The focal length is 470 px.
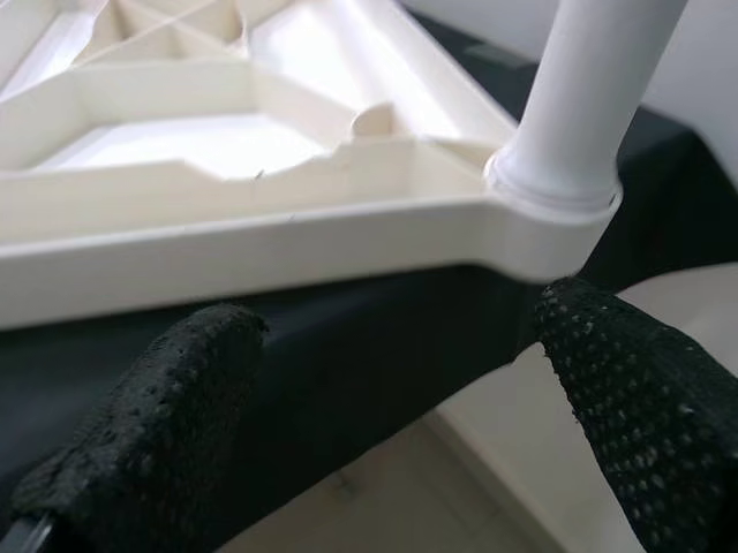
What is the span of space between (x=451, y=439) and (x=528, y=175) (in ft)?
2.477

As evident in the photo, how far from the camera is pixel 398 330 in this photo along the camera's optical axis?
18.9cm

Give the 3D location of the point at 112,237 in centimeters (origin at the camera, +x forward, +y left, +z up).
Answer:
(14.3, 7.7, 1.1)

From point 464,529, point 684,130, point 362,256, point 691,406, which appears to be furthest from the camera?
point 464,529

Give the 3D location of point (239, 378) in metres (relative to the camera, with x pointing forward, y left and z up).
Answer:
(0.086, 0.024, -0.019)

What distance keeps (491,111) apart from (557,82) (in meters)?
0.087

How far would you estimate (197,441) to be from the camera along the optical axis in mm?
70

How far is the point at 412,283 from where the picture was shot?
0.587ft

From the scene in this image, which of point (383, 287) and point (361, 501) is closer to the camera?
point (383, 287)

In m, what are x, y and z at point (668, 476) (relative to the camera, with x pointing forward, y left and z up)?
(0.062, -0.040, -0.027)

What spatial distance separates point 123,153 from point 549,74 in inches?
8.43

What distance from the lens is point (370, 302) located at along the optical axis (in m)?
0.174

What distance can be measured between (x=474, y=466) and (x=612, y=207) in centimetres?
74.3

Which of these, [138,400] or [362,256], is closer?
[138,400]

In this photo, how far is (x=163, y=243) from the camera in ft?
0.478

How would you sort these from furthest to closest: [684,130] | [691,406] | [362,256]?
[684,130] → [362,256] → [691,406]

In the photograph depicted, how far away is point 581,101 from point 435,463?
2.695ft

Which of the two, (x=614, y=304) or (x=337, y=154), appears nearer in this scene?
(x=614, y=304)

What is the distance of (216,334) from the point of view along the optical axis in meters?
0.079

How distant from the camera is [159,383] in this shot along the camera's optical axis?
0.213 feet

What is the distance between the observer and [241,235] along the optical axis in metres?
0.150

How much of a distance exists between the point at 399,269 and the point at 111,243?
95 mm

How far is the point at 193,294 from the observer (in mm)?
163
